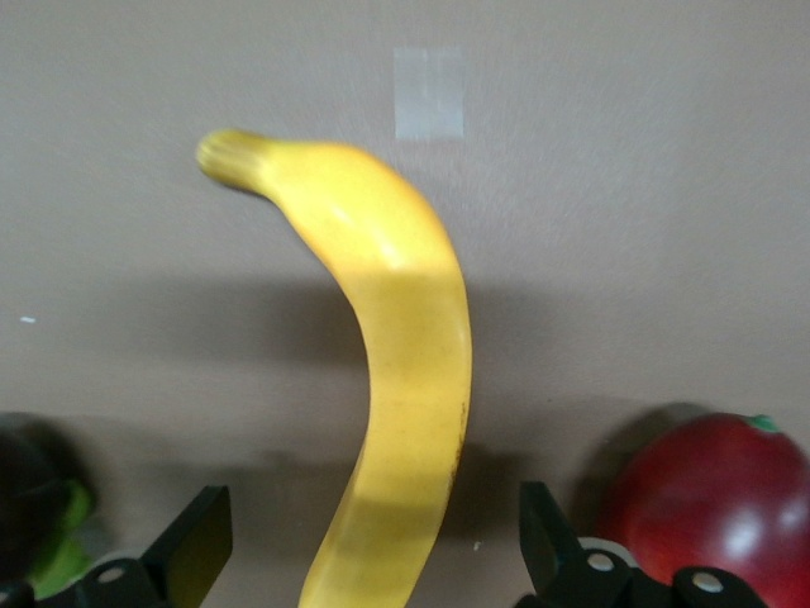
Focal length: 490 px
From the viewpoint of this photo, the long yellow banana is 14.1 centimeters away.
